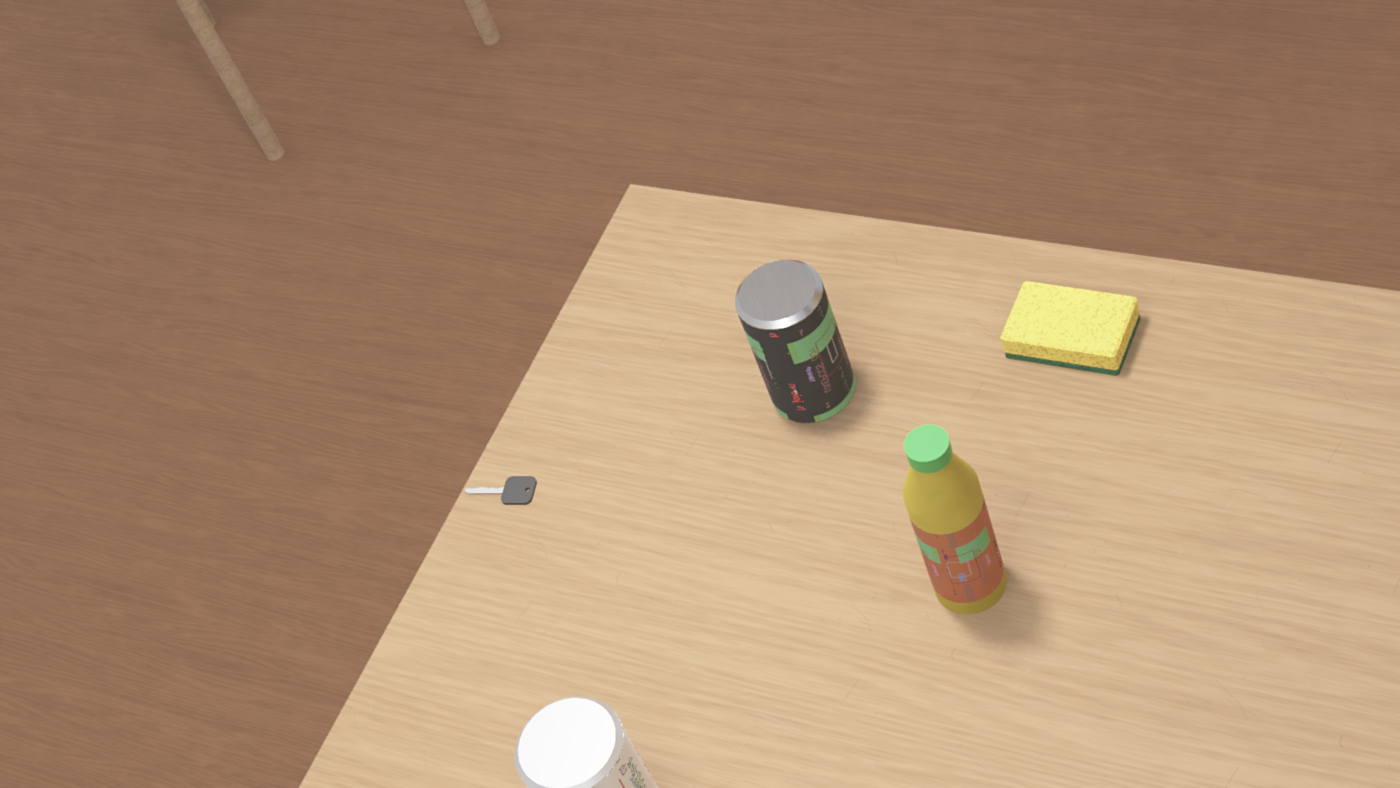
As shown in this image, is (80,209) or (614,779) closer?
(614,779)

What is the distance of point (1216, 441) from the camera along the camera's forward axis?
1644 millimetres

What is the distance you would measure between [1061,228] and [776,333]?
146.2 cm

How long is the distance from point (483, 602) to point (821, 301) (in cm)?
34.0

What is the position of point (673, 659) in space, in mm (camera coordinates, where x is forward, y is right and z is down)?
(1651, -19, 190)

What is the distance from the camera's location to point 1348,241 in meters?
2.914

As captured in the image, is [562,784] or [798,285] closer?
[562,784]

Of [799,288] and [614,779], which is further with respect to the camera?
[799,288]

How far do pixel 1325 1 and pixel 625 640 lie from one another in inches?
75.08

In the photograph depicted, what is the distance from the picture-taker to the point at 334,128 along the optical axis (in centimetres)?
357.2

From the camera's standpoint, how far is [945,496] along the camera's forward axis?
4.962 feet

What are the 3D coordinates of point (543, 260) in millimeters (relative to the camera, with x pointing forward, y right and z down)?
(3272, -222, -189)

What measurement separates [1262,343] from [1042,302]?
0.164 m

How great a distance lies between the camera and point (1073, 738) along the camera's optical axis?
152.8 cm

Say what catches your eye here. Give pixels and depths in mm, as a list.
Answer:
- key [512,490]: 1785 mm
- sponge [1071,328]: 1709 mm

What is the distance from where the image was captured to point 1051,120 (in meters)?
3.179

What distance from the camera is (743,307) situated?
1676mm

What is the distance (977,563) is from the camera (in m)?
1.566
